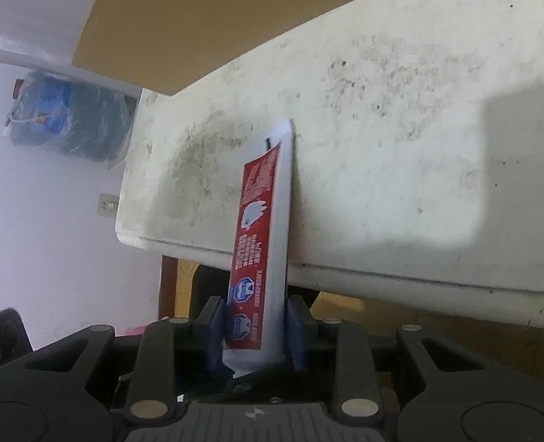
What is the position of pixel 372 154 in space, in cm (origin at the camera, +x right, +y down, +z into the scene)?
(4.7, -3.1, 16.4)

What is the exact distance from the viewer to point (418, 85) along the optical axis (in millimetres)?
149

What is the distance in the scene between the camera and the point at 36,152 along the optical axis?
41.17 inches

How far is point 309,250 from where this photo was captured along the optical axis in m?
0.184

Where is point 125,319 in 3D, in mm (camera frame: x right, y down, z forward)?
(-598, 408, 1378)

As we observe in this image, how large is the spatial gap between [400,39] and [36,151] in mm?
1249

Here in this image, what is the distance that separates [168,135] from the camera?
0.336 meters

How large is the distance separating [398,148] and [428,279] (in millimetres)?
59

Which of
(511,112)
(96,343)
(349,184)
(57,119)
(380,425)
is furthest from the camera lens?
(57,119)

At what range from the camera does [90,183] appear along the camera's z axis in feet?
3.954

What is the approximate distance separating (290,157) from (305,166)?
0.011 m

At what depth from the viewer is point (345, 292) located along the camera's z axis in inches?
6.45

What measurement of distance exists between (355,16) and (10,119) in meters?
1.111

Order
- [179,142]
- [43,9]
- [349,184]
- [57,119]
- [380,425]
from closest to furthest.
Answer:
[380,425] → [349,184] → [179,142] → [43,9] → [57,119]

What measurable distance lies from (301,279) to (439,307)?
7.6 centimetres

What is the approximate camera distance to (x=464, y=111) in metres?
0.131

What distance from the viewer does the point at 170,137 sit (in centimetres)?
33.0

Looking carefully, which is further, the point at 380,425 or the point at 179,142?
the point at 179,142

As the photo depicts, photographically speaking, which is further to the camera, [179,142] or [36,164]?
[36,164]

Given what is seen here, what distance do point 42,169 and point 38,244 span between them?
0.267 meters

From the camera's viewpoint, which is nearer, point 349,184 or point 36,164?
point 349,184

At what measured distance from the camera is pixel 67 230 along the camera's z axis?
1.179 m

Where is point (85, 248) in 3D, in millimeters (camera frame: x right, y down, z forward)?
(-699, 105, 1238)
